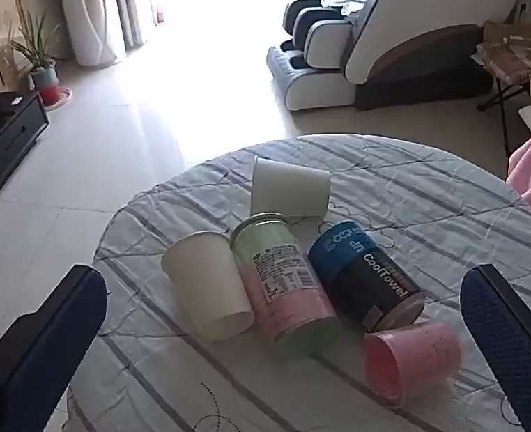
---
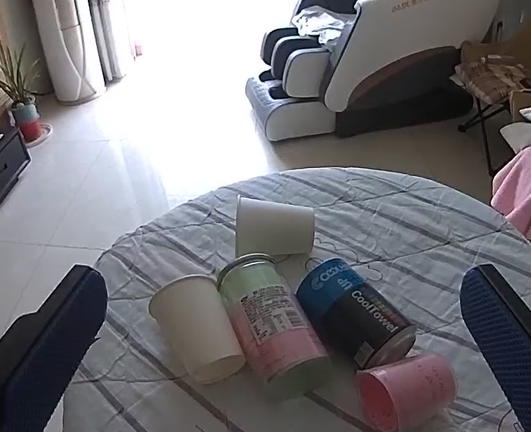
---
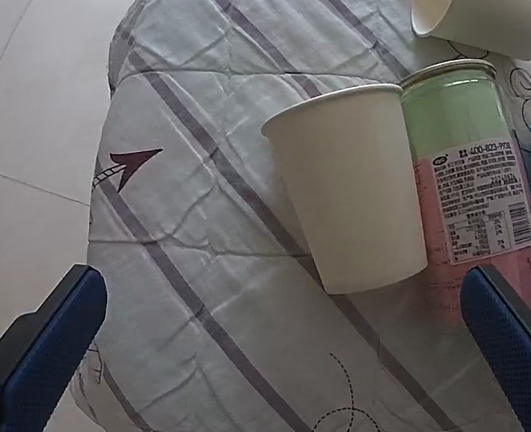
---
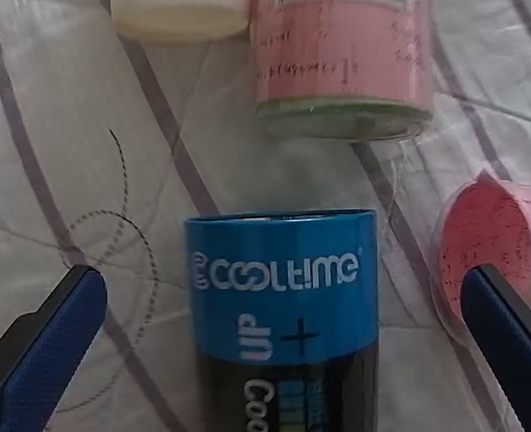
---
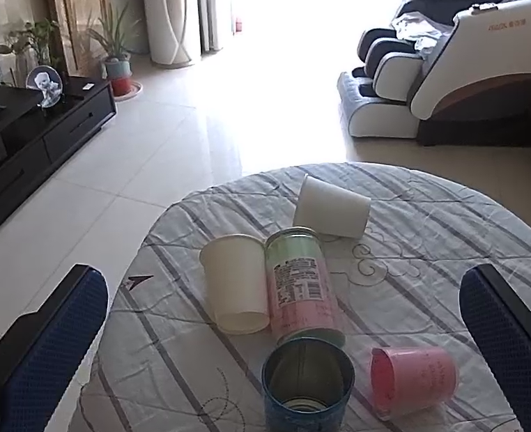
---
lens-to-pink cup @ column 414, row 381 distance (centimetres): 33.5
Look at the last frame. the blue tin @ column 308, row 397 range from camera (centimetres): 38.3
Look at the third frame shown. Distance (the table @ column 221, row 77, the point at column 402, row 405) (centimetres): 22.3
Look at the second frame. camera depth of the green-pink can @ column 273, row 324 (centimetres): 36.5
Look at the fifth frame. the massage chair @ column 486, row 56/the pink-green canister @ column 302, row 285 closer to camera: pink-green canister
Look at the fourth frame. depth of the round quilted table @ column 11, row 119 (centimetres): 16.3
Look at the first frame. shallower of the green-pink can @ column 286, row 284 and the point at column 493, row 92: green-pink can @ column 286, row 284
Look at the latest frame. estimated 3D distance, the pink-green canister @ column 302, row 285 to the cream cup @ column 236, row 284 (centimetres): 6.5
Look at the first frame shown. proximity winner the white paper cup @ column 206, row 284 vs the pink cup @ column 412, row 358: pink cup
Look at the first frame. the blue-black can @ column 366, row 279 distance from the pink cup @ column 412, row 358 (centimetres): 8.9
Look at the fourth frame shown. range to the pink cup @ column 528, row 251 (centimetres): 12.6
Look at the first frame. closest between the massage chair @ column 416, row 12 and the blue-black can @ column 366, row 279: blue-black can
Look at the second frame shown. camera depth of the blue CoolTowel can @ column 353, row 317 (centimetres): 37.3
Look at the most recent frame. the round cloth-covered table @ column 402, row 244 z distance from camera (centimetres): 53.0
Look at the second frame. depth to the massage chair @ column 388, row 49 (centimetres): 169.7
